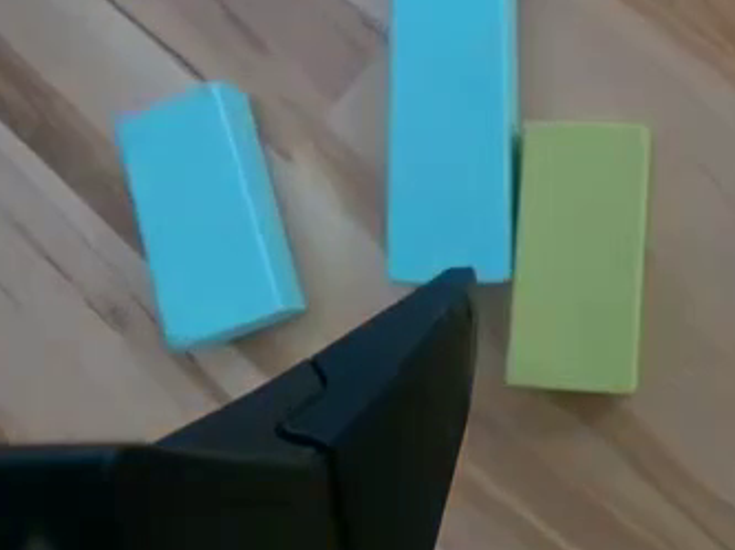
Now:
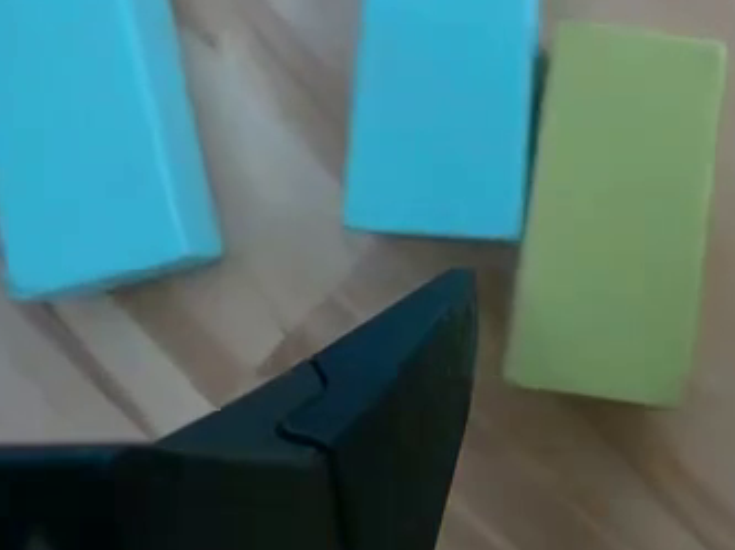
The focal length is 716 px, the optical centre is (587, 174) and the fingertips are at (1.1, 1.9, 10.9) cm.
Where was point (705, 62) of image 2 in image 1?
[632, 141]
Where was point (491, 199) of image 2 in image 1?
[488, 252]
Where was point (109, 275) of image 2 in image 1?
[229, 328]
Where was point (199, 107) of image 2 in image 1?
[282, 204]
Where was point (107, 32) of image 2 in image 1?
[219, 160]
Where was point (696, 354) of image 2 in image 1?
[643, 351]
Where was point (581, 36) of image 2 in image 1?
[542, 130]
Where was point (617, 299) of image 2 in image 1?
[582, 315]
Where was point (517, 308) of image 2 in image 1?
[512, 330]
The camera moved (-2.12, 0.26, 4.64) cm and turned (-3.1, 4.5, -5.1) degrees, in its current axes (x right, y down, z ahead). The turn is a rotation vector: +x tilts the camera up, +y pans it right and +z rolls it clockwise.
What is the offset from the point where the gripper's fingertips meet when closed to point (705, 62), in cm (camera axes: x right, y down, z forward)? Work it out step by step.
In image 1: (632, 141)
Lens distortion: small
With the camera's turn undone = (632, 141) rotated by (3.1, -4.5, 5.1) degrees = (580, 104)
Disparity in x = 580 - 705 = -125 px
Pixels from centre = 580 - 587 = -7 px
Depth = (focal length * move right - pixels from centre * move ahead) / disparity = (716 * (-2.12) - (-7) * 4.64) / (-125) = (-1517.92 - (-32.48)) / (-125) = -1485.44 / (-125) = 11.9 cm
Right of the camera = (x - centre x) * depth / focal length = (705 - 587) * 11.9 / 716 = 2.0 cm
Down from the camera = (y - centre y) * depth / focal length = (62 - 174) * 11.9 / 716 = -1.9 cm
From the fingertips = (right, down, depth) - fingertips = (2.0, -1.9, 11.9) - (1.1, 1.9, 10.9) = (0.9, -3.8, 1.0) cm
Between the fingers? no
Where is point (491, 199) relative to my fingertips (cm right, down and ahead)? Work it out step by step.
In image 1: (488, 252)
Lens distortion: small
With the camera's turn undone = (488, 252) rotated by (3.1, -4.5, 5.1) degrees = (426, 202)
Disparity in x = 426 - 491 = -65 px
Pixels from centre = 426 - 587 = -161 px
Depth = (focal length * move right - pixels from centre * move ahead) / disparity = (716 * (-2.12) - (-161) * 4.64) / (-65) = (-1517.92 - (-747.04)) / (-65) = -770.88 / (-65) = 11.9 cm
Right of the camera = (x - centre x) * depth / focal length = (491 - 587) * 11.9 / 716 = -1.6 cm
Down from the camera = (y - centre y) * depth / focal length = (199 - 174) * 11.9 / 716 = 0.4 cm
From the fingertips = (right, down, depth) - fingertips = (-1.6, 0.4, 11.9) - (1.1, 1.9, 10.9) = (-2.7, -1.5, 1.0) cm
Between the fingers? maybe
